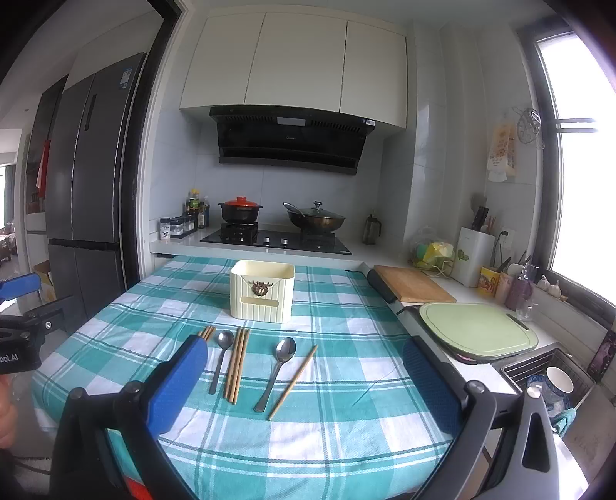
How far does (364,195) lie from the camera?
1.525 meters

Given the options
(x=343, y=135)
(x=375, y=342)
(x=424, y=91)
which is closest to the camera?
(x=375, y=342)

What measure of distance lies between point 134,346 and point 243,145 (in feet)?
4.111

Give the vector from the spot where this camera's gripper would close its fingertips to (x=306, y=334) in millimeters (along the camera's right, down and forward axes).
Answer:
(5, 131, 433)

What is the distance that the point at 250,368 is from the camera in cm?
42.6

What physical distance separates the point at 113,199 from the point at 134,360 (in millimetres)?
911

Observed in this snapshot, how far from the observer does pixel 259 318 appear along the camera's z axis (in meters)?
0.595

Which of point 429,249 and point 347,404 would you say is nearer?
point 347,404

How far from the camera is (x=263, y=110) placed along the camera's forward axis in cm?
101.6

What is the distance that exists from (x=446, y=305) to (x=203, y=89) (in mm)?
1493

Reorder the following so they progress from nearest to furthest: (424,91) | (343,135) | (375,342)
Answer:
(375,342) < (424,91) < (343,135)

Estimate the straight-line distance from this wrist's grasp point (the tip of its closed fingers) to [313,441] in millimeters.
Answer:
266

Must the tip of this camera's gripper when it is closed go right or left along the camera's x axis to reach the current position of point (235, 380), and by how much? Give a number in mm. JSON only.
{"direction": "left", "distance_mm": 126}

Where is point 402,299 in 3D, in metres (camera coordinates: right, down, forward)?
(0.286, 0.097, 0.644)

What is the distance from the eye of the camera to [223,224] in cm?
122.3

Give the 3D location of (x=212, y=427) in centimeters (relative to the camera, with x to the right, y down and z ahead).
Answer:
(-13.7, 24.1, 27.5)

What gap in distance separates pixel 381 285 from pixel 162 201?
1119mm

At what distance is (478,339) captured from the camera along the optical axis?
43.4 centimetres

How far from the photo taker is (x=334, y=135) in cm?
122.6

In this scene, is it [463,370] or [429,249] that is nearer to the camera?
[463,370]

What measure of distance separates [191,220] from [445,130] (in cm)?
152.6

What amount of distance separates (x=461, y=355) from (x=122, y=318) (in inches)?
32.23

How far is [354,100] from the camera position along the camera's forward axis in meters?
1.004

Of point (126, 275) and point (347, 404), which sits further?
point (126, 275)

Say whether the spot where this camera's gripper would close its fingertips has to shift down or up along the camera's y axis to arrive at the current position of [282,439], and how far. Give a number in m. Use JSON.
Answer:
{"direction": "down", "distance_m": 0.216}

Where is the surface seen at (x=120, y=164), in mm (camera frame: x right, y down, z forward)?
(-871, -480, 790)

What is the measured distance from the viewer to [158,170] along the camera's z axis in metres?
0.939
